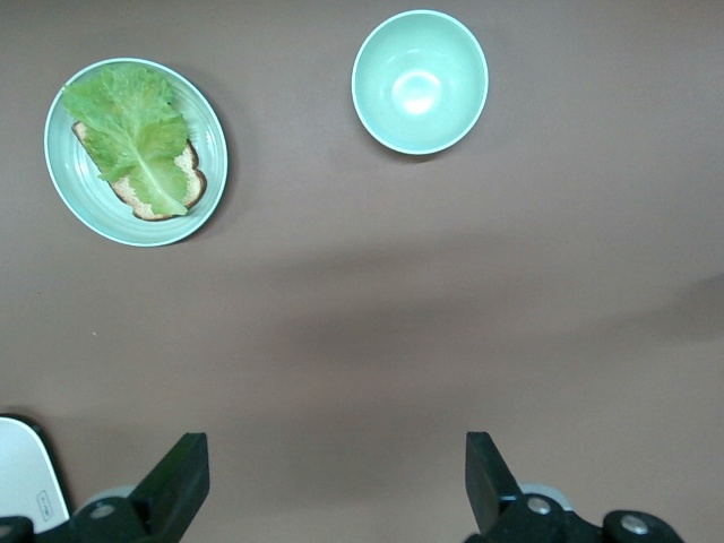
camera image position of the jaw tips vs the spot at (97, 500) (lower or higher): Higher.
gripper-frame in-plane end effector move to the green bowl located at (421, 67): 6.9 centimeters to the right; 25.7 centimeters up.
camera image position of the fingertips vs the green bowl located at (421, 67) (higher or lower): Lower.
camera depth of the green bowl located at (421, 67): 46.3 centimeters.
